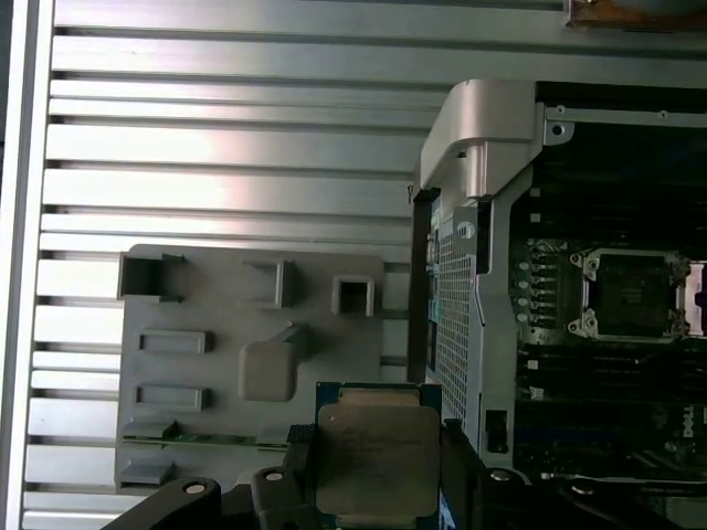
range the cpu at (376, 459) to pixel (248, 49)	36.6 cm
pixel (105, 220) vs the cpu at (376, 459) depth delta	23.0 cm
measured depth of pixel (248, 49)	38.6 cm
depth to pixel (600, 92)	20.9 cm
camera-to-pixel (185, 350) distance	36.1 cm
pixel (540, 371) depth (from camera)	34.7 cm
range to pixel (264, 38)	38.7 cm
